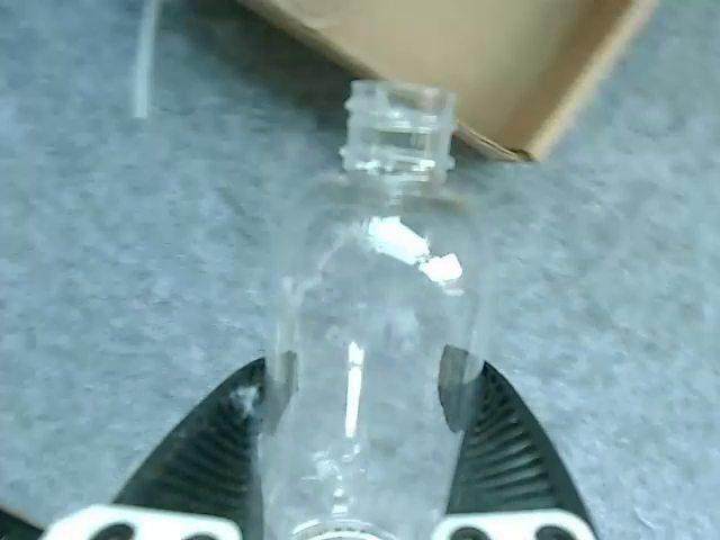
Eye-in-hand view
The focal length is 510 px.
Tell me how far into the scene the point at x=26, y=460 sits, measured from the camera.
Depth: 0.231 meters.
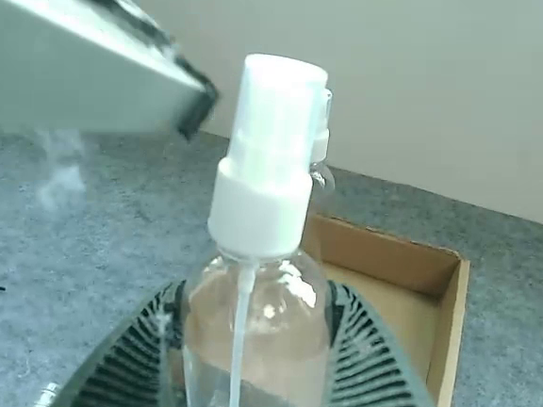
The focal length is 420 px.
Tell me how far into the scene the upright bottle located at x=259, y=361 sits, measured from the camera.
Depth: 0.099 meters.
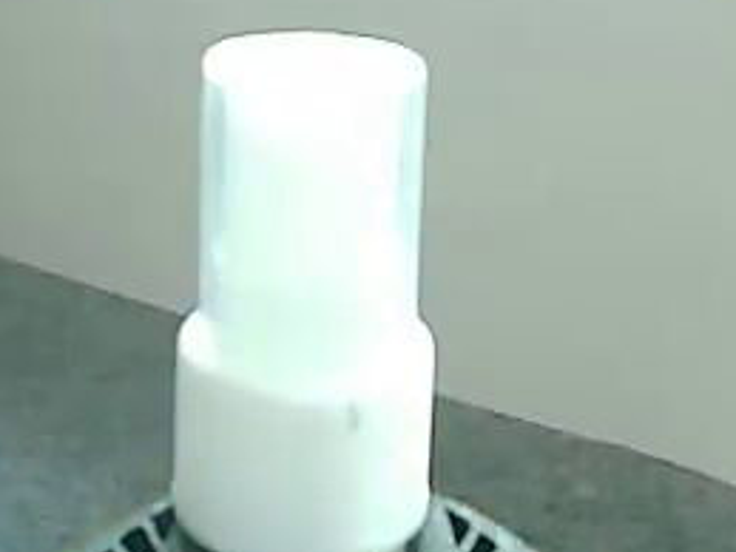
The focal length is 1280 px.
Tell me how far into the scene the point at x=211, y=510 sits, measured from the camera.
Depth: 0.111 meters.
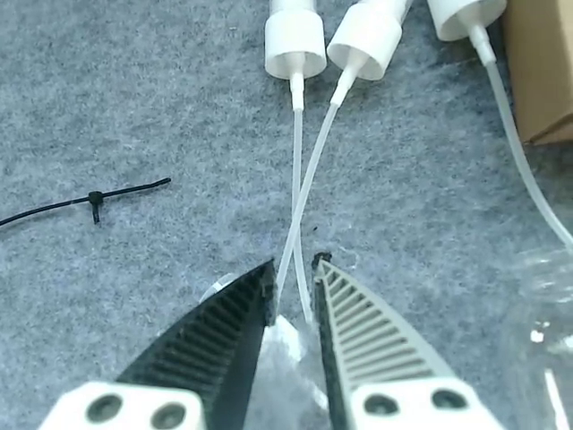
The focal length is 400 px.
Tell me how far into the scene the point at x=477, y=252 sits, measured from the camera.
Depth: 0.147 meters.
